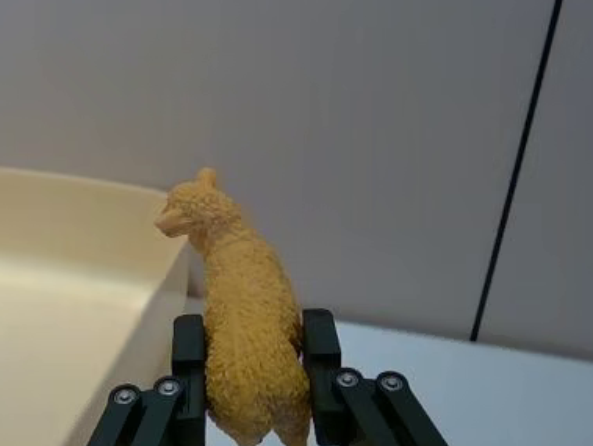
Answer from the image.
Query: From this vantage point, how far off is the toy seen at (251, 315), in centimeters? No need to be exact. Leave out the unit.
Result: 16
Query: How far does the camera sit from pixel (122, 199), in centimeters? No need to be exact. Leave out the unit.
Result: 42
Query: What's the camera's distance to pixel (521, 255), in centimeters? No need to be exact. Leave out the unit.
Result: 41
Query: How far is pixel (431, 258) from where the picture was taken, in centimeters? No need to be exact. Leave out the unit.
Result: 42
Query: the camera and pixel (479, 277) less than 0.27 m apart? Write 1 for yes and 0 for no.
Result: 0
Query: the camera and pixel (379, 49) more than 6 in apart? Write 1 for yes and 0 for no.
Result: 1
